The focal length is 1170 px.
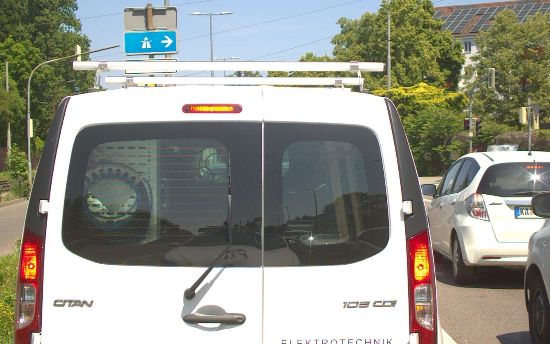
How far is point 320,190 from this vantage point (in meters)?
5.12

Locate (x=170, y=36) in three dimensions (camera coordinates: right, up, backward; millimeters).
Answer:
(-2327, 3007, -26220)

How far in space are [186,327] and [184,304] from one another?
9cm

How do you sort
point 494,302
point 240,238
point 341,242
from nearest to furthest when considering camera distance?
point 240,238 → point 341,242 → point 494,302

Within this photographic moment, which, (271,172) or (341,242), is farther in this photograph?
(341,242)

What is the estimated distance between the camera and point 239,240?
438 cm

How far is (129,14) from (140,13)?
252mm

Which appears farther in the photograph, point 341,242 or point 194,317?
point 341,242

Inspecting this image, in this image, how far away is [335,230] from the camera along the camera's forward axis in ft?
16.4

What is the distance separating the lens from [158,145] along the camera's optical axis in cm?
454

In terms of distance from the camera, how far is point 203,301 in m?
4.33

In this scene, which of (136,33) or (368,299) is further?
(136,33)

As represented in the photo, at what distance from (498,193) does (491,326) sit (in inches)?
109

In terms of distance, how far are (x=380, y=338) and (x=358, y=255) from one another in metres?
0.38

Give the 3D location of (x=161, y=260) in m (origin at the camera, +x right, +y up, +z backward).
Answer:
(-0.43, -0.33, -4.44)

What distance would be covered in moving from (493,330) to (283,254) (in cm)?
614

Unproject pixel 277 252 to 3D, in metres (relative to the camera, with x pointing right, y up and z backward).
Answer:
(0.01, -0.30, -4.35)

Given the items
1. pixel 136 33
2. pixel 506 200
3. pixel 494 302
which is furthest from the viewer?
pixel 136 33

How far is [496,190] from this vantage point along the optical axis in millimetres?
13983

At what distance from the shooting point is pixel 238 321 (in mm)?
4405

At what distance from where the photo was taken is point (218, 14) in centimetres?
6033

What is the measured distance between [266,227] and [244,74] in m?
0.65

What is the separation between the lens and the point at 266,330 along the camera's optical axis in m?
4.41
